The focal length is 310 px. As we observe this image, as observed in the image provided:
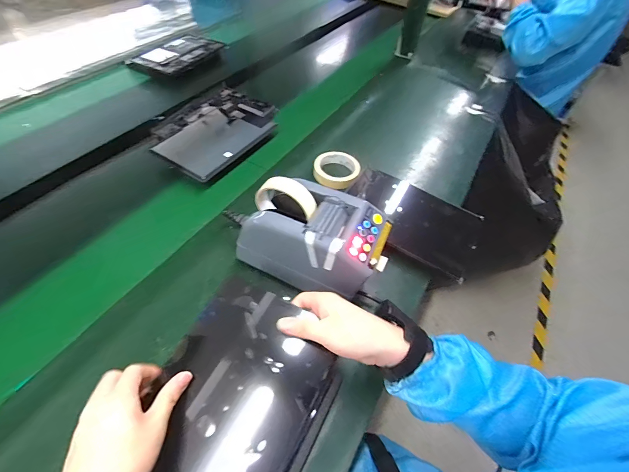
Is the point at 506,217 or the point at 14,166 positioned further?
the point at 506,217

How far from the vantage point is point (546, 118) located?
1099 mm

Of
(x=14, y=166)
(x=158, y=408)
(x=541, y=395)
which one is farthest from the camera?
(x=14, y=166)

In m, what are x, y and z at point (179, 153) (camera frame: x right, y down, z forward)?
(-0.280, -0.172, 0.634)

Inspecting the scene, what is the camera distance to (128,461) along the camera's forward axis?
25.1 cm

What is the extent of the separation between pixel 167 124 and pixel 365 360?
0.661 m

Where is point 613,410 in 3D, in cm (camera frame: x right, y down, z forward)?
(27.4, 16.0, 28.0)

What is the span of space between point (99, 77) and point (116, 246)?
1.935 ft

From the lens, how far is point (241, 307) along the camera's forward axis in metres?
0.377

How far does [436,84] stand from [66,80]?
1.080 m

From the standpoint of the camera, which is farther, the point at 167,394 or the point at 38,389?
the point at 38,389

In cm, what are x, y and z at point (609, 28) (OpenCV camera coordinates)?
(106.2, -74.9, 110.2)

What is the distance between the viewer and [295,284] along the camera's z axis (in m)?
0.476

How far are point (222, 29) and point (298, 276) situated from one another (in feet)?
4.553

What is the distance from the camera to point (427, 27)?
1575 millimetres

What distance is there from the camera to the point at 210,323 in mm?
369

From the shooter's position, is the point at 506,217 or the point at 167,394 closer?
the point at 167,394

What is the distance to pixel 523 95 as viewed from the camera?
1.064 metres

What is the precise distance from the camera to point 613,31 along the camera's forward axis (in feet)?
3.735

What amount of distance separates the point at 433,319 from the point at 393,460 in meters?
0.816

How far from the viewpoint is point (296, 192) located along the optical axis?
421mm

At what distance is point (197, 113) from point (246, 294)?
1.780ft

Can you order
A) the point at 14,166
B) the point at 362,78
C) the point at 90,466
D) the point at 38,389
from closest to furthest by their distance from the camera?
1. the point at 90,466
2. the point at 38,389
3. the point at 14,166
4. the point at 362,78
